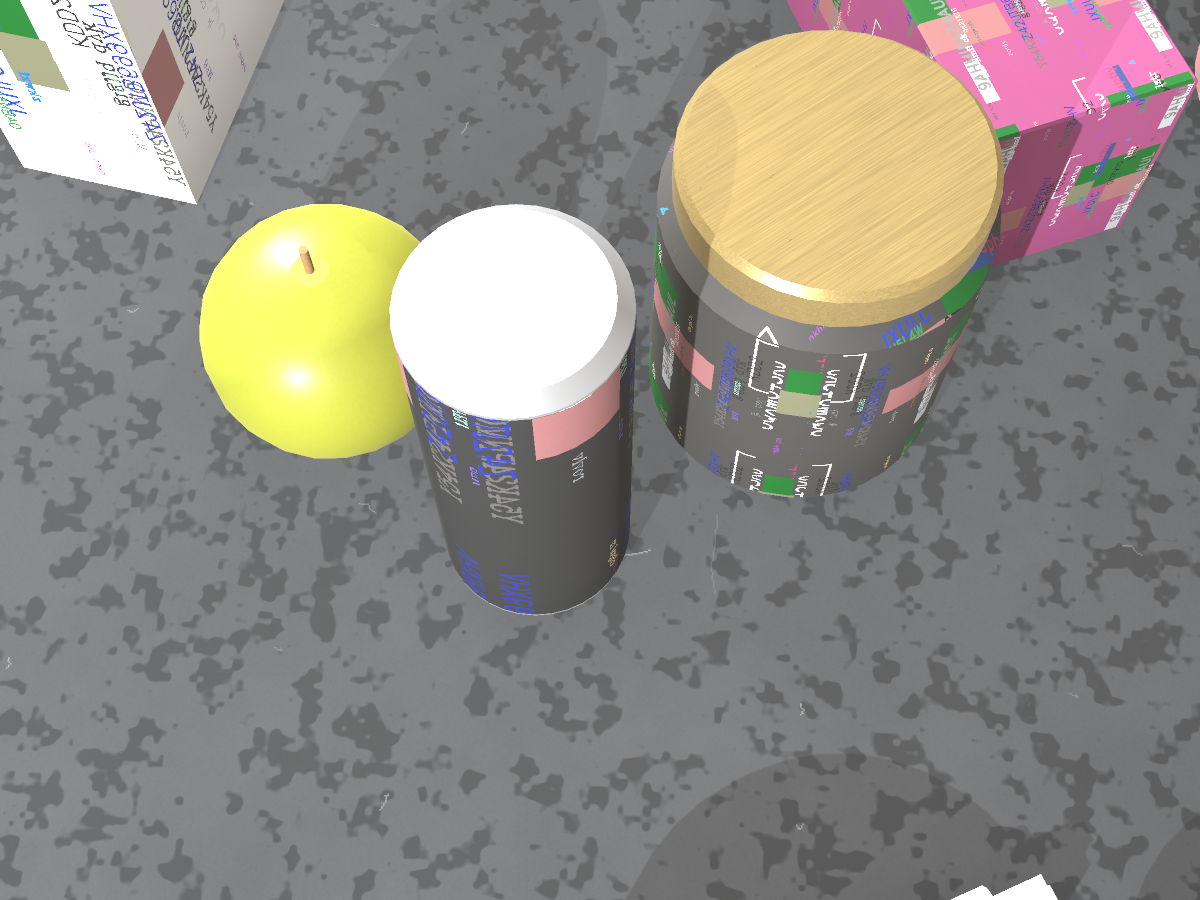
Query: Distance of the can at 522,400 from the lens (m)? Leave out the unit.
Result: 0.320
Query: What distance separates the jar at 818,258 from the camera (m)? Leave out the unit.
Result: 0.357
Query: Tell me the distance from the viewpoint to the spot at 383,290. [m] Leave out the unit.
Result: 0.413
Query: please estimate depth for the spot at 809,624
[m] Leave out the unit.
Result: 0.439
